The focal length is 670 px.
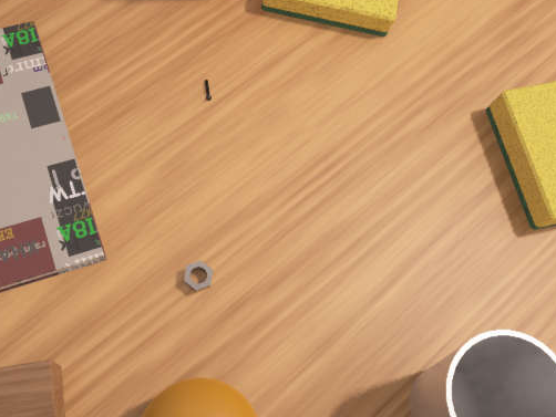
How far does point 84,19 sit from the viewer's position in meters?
0.538

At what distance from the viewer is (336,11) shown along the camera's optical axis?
0.553 meters

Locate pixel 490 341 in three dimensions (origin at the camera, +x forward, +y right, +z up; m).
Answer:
(0.418, 0.129, -0.081)

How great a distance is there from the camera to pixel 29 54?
1.660 feet

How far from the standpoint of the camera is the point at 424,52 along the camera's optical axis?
578mm

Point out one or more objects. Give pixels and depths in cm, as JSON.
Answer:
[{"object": "cup", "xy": [497, 400], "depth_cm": 46.6}, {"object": "nut", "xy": [202, 268], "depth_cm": 47.8}]

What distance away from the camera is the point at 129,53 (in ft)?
1.754

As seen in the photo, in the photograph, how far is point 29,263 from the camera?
1.491 feet

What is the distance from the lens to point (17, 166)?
0.476 meters

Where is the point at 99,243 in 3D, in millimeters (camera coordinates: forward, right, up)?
(467, -127, -25)

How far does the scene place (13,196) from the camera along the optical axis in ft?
1.535
